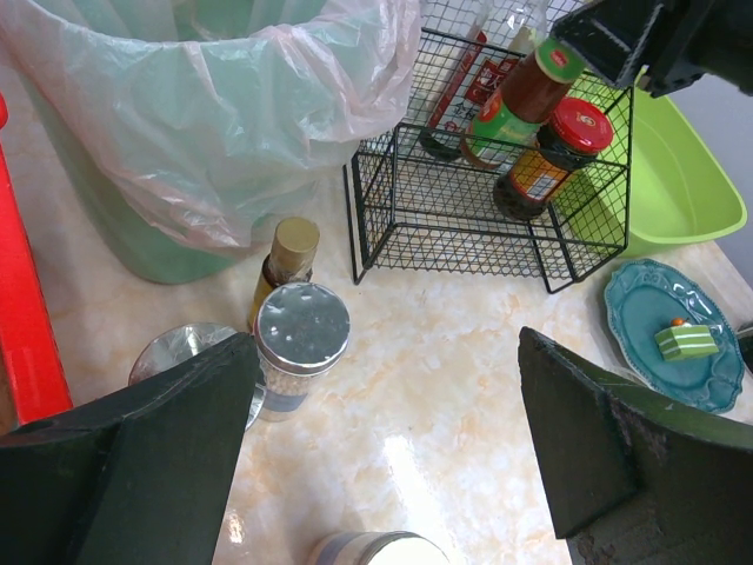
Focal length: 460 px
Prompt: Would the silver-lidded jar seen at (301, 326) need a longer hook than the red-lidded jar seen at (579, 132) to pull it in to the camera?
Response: no

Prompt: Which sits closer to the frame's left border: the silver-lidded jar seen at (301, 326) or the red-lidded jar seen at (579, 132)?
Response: the silver-lidded jar

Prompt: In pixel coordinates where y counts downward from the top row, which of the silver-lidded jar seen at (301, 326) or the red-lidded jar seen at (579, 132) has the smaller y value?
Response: the red-lidded jar

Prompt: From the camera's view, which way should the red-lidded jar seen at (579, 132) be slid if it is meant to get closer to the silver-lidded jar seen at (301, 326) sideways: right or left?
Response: left

